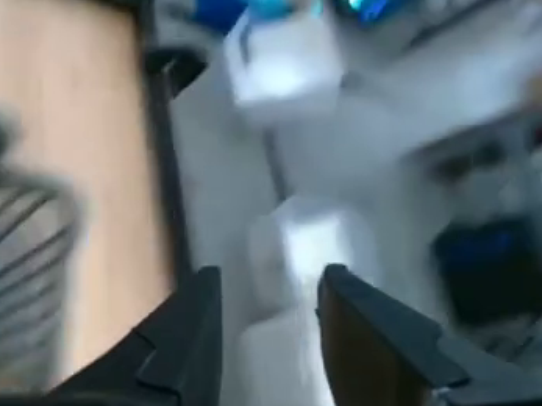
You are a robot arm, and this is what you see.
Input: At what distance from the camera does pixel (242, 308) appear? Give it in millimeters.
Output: 1760 millimeters.
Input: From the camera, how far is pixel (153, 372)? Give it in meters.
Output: 0.059 meters.
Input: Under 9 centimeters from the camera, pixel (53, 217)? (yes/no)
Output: No.
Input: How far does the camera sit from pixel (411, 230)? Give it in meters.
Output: 2.923 meters.
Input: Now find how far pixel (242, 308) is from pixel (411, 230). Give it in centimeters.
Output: 147.3 centimeters.
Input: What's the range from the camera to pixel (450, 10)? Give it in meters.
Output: 3.705 meters.
